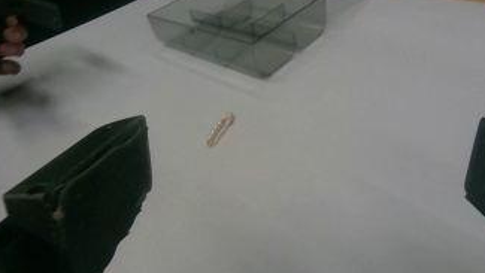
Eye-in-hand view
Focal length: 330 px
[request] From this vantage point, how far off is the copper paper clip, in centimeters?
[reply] 28.0
